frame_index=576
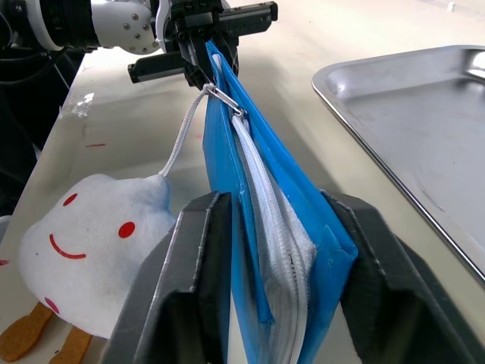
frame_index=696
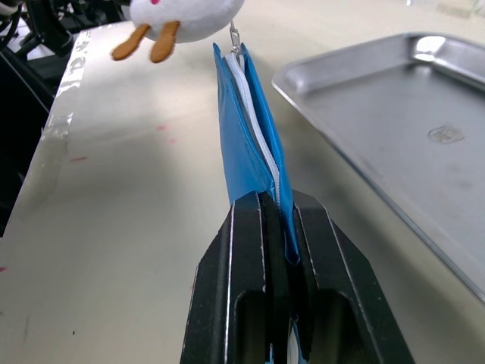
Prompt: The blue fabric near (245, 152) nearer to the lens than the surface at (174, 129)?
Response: yes

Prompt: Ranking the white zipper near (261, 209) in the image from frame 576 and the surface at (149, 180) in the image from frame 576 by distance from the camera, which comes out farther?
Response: surface at (149, 180) in the image from frame 576

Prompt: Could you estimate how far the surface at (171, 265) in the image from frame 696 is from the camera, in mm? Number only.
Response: 170

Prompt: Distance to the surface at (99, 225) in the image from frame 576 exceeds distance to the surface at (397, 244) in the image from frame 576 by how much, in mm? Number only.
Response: 68

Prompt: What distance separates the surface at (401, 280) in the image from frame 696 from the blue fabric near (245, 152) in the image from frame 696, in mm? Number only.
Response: 104

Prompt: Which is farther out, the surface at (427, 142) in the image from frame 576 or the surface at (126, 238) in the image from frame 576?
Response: surface at (427, 142) in the image from frame 576

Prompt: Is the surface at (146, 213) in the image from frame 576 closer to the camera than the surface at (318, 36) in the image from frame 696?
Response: yes

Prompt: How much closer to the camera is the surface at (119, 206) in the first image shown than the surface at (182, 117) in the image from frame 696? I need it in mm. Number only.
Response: 163

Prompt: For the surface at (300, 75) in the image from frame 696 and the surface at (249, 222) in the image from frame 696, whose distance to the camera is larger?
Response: surface at (300, 75) in the image from frame 696

